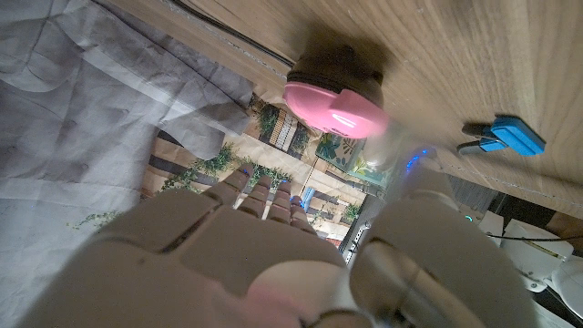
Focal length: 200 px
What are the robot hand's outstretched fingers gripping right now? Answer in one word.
Nothing

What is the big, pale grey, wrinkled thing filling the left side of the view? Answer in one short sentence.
It looks like a large sheet of crumpled fabric.

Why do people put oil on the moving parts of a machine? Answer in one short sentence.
Oil reduces friction and wear between the parts.

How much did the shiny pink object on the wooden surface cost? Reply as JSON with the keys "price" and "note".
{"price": null, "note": "The price can't be told from the photo."}

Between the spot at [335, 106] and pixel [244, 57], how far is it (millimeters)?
about 300mm

